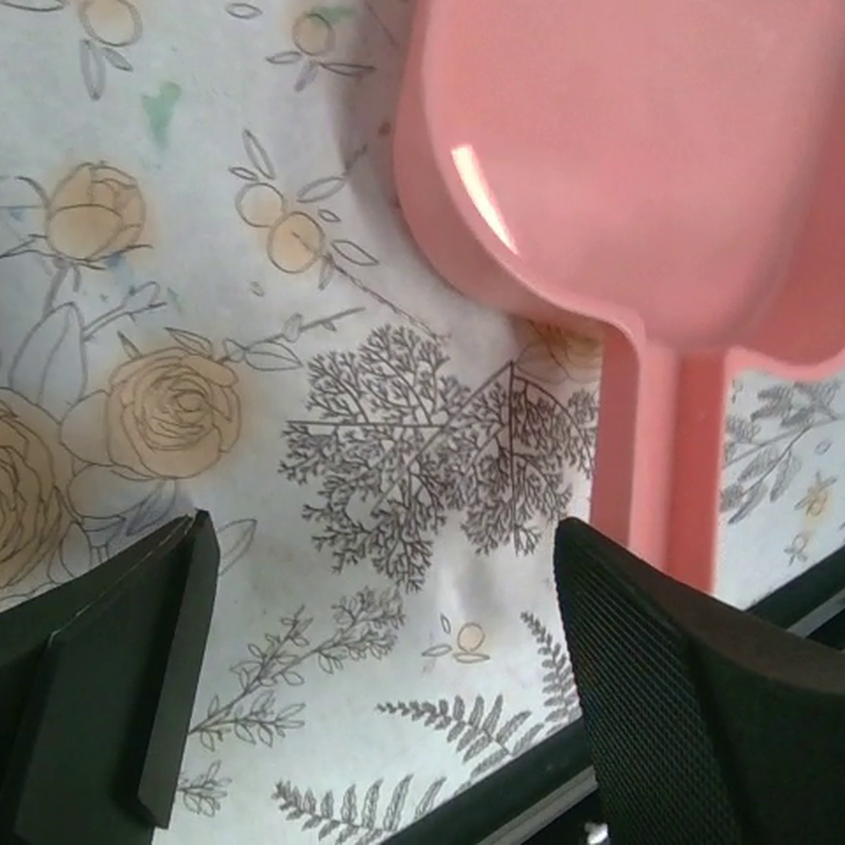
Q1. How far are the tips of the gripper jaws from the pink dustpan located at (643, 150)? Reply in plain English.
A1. Close to 120 millimeters.

